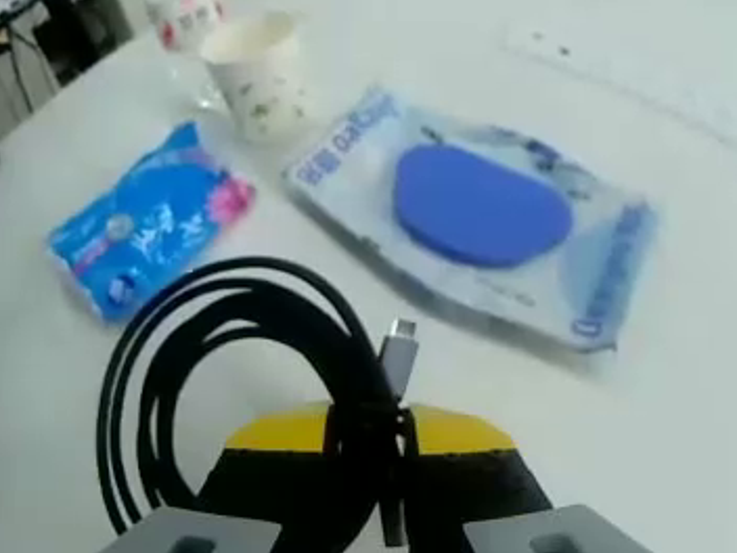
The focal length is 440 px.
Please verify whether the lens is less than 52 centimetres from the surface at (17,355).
yes
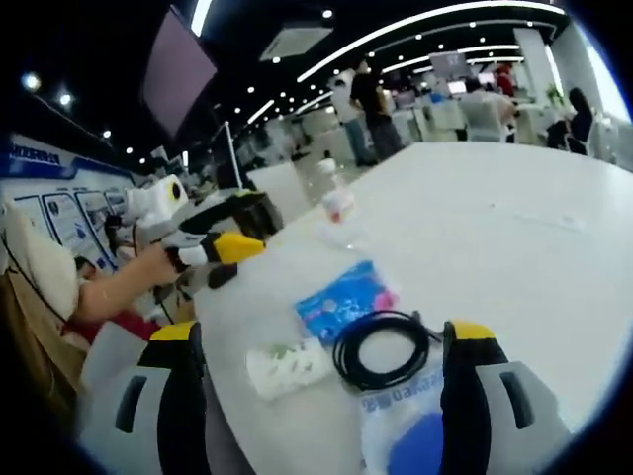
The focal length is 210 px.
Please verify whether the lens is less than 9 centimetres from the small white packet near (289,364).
no
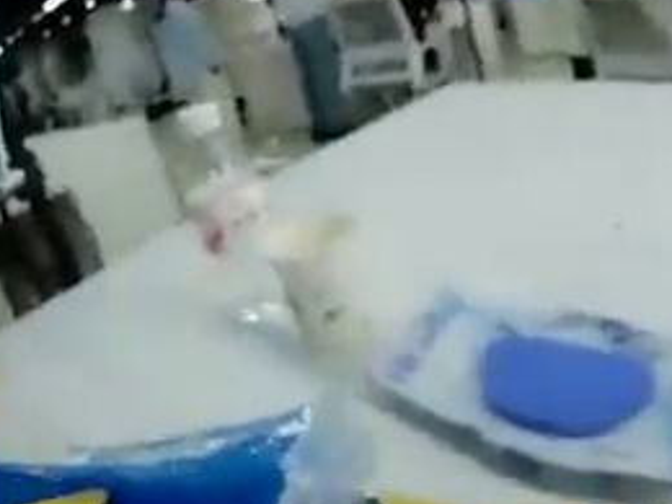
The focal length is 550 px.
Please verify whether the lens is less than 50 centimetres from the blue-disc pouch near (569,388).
yes
